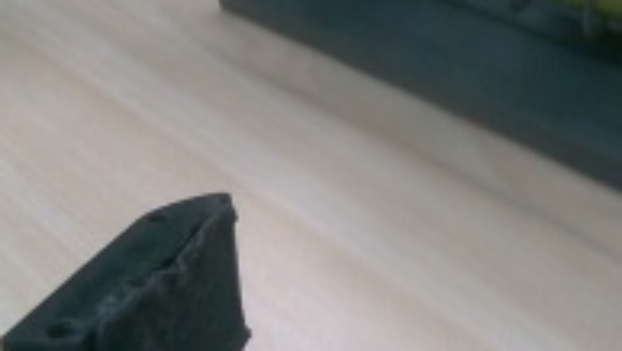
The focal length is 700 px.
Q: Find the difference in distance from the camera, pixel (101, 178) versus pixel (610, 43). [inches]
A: Depth difference is 1.5 inches.
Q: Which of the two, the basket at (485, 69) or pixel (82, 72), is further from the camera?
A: Pixel (82, 72) is farther.
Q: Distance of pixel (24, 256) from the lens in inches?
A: Approximately 9.3 inches.
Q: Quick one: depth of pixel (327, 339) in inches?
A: Depth: 7.4 inches.
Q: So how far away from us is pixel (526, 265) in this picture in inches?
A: About 7.6 inches from the camera.
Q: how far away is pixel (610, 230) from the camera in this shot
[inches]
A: It's about 7.8 inches away.
